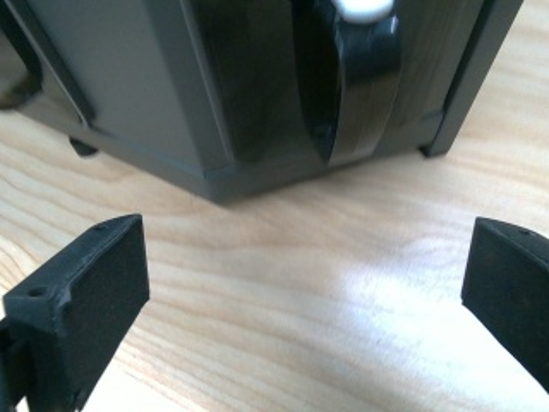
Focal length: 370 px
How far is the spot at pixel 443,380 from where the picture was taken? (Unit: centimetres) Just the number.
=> 13.9
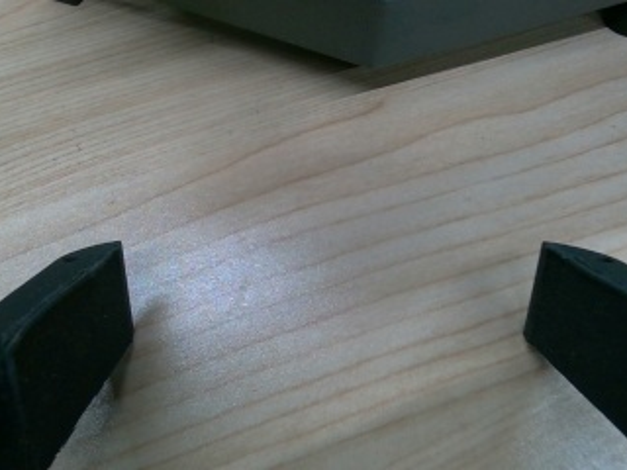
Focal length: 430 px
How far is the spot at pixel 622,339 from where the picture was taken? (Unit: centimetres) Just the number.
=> 7.0
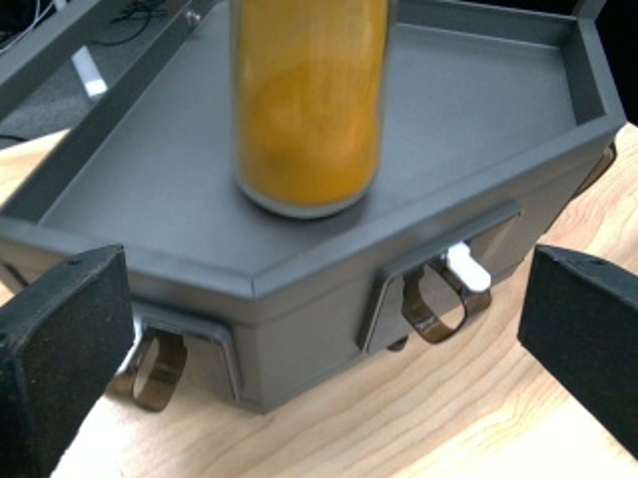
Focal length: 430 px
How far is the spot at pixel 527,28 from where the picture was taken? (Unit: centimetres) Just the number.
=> 31.4
